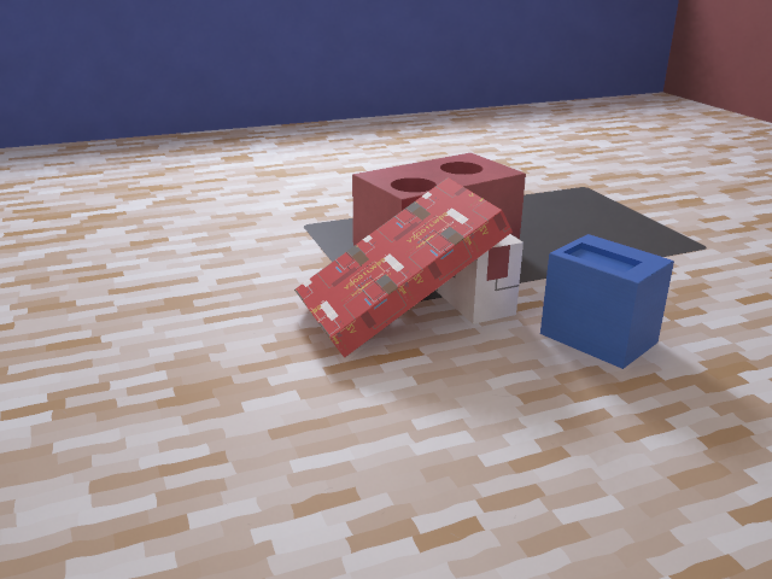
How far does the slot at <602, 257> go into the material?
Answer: approximately 0.005m
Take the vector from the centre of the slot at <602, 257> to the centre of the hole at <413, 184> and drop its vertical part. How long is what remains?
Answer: approximately 0.181m
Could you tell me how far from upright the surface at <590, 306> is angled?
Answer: approximately 0 degrees
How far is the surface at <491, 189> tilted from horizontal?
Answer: approximately 90 degrees
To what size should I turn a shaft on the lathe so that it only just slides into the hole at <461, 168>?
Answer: approximately 0.040m
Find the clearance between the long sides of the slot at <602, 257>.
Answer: approximately 0.026m
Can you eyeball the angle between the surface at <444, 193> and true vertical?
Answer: approximately 60 degrees
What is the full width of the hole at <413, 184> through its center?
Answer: approximately 0.040m
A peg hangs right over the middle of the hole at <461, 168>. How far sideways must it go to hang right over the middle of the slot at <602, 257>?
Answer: approximately 0.194m
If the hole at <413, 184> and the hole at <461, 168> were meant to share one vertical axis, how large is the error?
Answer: approximately 0.068m
